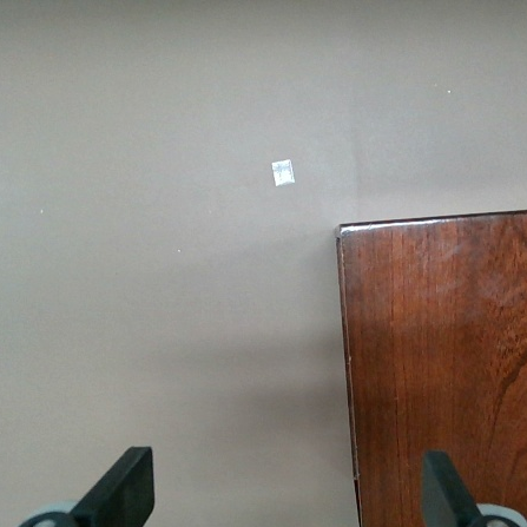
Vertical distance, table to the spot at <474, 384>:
8.3 inches
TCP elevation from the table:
17.0 inches
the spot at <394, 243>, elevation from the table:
8.3 inches
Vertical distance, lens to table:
23.1 inches
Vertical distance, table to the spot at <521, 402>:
8.3 inches
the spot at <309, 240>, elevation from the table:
0.0 inches
